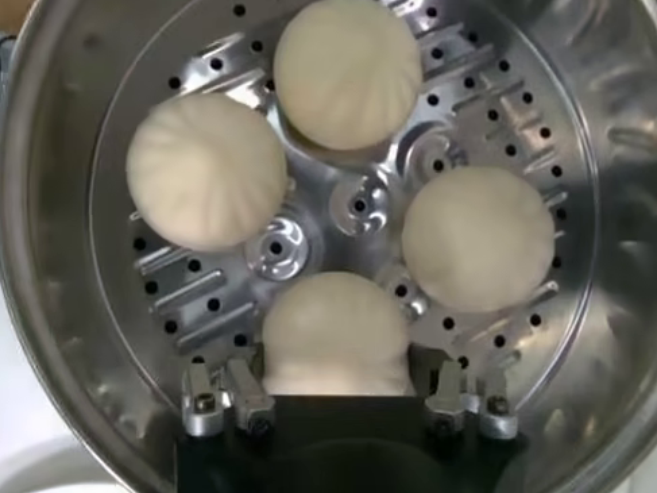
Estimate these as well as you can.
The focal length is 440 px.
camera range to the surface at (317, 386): 207 mm
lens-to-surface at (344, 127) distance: 215 mm
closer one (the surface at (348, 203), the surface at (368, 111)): the surface at (368, 111)
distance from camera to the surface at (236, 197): 192 mm
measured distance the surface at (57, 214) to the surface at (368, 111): 148 mm
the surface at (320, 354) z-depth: 213 mm
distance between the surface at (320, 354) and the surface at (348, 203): 82 mm
